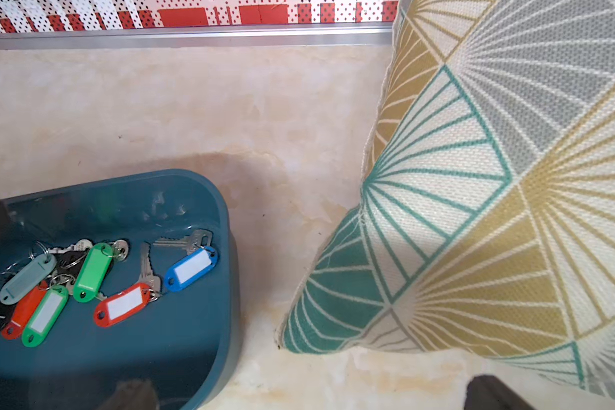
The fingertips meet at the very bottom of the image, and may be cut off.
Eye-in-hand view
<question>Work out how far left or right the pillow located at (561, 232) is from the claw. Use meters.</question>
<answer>0.105m right.</answer>
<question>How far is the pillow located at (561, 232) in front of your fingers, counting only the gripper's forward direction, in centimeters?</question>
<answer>6.0cm.</answer>
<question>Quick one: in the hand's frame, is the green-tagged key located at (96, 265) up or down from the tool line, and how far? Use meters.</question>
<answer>0.080m down.</answer>
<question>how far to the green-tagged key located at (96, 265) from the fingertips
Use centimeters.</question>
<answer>27.0cm.</answer>
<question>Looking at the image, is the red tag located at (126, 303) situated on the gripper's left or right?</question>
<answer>Left.</answer>
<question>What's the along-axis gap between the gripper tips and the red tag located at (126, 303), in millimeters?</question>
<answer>156mm.</answer>
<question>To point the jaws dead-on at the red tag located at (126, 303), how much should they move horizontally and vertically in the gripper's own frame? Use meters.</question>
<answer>0.153m left and 0.099m down.</answer>
